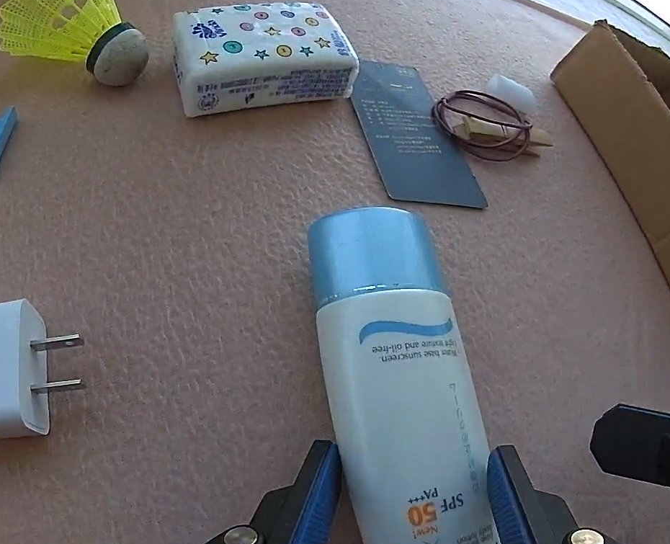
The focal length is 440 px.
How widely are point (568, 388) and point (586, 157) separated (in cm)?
16.6

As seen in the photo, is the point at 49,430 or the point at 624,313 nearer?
the point at 49,430

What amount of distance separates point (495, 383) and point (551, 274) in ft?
0.22

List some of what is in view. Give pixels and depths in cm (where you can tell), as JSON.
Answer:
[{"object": "bench", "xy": [182, 249], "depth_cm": 14.6}, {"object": "patterned tissue pack", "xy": [261, 58], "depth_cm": 16.1}, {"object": "brown hair tie", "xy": [488, 127]}, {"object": "sunscreen bottle", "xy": [405, 422], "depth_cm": 10.8}, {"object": "yellow shuttlecock", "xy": [67, 19]}, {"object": "dark card", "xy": [416, 141], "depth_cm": 20.2}]

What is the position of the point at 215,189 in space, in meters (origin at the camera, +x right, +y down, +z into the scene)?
(-0.045, -0.031, 0.160)

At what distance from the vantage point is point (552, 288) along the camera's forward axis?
185 millimetres

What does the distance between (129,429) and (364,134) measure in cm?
15.0

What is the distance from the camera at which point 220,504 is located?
0.11 metres

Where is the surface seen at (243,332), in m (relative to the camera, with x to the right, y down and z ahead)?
(-0.029, 0.018, 0.138)

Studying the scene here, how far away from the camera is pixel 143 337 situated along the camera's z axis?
0.423 feet

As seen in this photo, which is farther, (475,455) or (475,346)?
(475,346)

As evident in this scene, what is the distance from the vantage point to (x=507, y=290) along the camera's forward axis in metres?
0.18

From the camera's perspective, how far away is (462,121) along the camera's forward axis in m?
0.22

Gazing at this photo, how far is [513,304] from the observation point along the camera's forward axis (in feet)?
0.57

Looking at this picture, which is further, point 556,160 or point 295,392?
point 556,160

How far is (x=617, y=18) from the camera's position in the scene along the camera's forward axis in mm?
522

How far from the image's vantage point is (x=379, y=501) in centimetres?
10.3

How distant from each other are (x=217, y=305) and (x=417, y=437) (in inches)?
2.95
